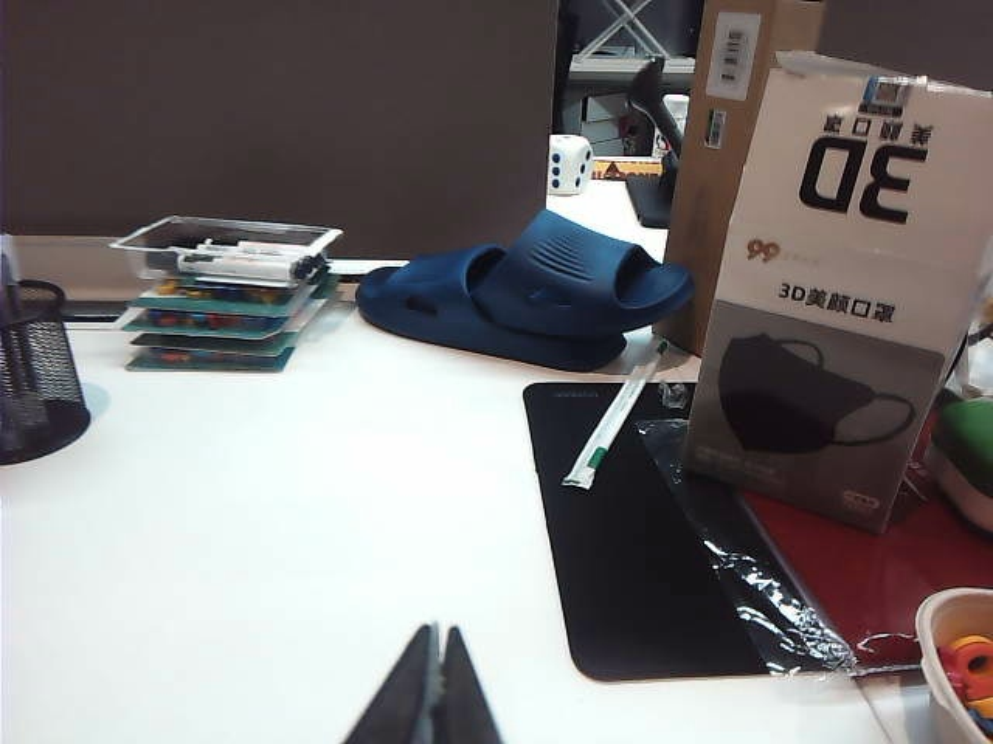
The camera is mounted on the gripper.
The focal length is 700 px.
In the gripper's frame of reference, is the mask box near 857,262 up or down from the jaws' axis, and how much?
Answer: You'd move 6.2 cm down.
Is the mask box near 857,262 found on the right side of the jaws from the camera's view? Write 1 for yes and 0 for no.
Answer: 1
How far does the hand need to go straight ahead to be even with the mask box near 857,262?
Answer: Close to 28.3 cm.
